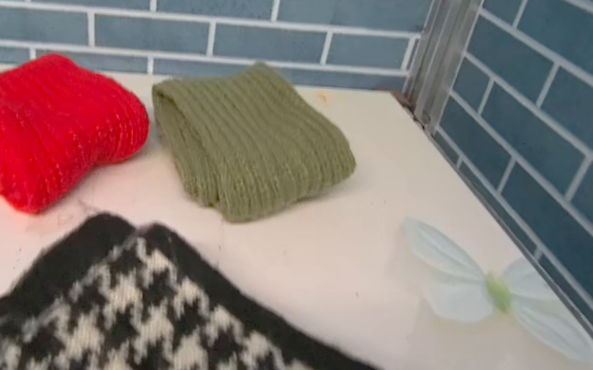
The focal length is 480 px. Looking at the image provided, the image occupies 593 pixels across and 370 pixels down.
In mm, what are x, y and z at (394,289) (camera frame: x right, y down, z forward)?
(52, 55, 313)

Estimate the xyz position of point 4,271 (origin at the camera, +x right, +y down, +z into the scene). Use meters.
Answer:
(-0.158, 0.045, 0.240)

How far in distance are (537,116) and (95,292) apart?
387mm

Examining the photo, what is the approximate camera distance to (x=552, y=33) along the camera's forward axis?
43.6 centimetres

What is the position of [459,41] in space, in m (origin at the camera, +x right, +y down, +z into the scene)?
(0.155, -0.137, 0.529)

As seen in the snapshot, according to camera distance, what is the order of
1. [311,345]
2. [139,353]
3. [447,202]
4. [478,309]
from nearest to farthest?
[139,353] → [311,345] → [478,309] → [447,202]

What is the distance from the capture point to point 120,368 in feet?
0.58

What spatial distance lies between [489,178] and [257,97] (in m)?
0.26

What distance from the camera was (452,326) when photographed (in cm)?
30.3

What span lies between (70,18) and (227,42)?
16.0 centimetres

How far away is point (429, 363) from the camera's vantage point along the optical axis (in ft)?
0.92

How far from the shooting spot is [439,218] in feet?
1.25

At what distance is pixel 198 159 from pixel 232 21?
22.5 centimetres

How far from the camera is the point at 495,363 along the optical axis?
292 mm

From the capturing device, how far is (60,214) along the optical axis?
0.925 ft

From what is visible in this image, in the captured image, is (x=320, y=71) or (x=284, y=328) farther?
(x=320, y=71)

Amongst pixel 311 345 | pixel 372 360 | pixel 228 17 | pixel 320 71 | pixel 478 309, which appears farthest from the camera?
pixel 320 71

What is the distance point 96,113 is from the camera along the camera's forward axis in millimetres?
298

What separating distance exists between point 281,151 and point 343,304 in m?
0.09

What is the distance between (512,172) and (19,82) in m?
0.41

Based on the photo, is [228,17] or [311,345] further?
[228,17]

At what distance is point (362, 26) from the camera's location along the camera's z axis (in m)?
0.52

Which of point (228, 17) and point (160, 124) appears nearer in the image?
point (160, 124)
